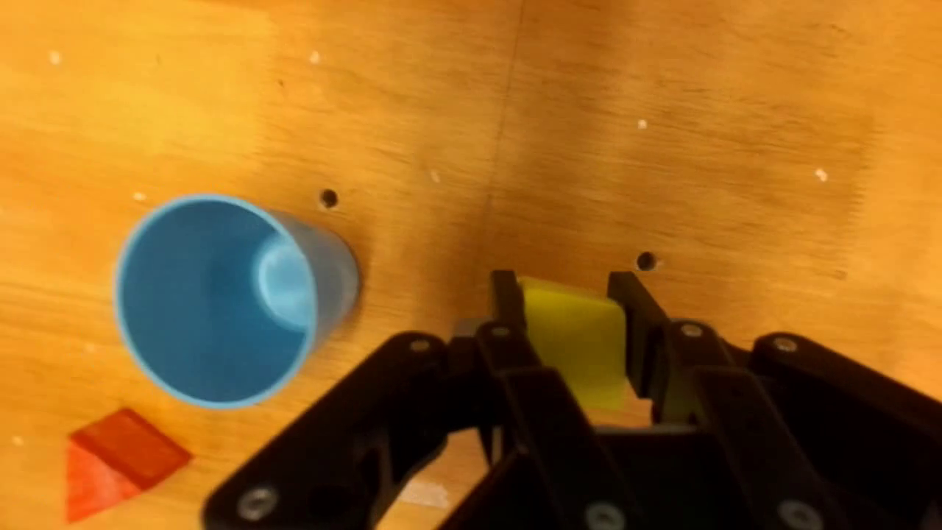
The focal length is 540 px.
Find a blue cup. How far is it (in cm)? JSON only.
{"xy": [240, 278], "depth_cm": 27.7}
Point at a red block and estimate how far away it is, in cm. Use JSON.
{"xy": [122, 457], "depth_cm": 27.9}
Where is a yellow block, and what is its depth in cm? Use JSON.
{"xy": [574, 317], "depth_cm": 15.1}
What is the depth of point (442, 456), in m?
0.286
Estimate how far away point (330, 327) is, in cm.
24.2
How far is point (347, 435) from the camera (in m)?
0.091
